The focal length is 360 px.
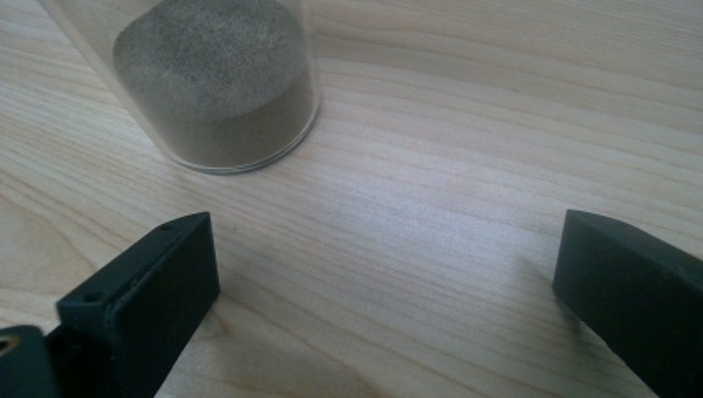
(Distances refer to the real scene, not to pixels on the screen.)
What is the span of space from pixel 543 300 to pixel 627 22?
150 millimetres

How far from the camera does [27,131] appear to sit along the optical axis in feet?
0.480

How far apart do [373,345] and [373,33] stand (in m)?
0.135

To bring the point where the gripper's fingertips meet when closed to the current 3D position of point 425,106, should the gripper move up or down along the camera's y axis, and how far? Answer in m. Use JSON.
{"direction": "up", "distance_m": 0.044}

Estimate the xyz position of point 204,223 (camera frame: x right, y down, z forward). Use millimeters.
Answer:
(-34, 6, 83)

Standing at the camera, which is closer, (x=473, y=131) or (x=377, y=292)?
(x=377, y=292)

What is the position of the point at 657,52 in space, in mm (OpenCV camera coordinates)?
(137, -65, 160)

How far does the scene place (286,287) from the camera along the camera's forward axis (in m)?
0.112

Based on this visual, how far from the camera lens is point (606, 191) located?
0.125 metres

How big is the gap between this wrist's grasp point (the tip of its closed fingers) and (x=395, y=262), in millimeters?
15

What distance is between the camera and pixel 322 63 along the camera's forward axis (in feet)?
0.521

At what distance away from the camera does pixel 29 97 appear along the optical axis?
0.156 meters

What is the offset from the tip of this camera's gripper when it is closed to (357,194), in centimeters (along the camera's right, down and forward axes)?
(-0.7, -0.8, 1.5)

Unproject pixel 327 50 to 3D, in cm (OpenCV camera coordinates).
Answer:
(-1.1, -6.7, 16.3)

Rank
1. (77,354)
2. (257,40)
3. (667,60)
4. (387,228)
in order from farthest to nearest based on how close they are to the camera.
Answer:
1. (667,60)
2. (387,228)
3. (257,40)
4. (77,354)

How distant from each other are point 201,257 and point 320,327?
0.141ft

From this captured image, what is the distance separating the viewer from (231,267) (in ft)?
0.382

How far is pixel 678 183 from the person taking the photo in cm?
12.6

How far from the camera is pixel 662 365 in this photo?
0.064 m

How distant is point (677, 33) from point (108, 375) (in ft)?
0.790

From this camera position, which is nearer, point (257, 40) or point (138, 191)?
point (257, 40)

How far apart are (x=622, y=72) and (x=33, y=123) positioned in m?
0.250

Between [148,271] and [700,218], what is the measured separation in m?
0.163

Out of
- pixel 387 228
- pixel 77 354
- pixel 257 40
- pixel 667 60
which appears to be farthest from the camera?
pixel 667 60

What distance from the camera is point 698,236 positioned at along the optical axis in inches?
4.58

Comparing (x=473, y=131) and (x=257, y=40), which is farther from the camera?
(x=473, y=131)

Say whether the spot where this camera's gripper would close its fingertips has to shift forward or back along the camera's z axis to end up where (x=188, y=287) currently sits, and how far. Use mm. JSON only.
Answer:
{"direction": "back", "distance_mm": 37}
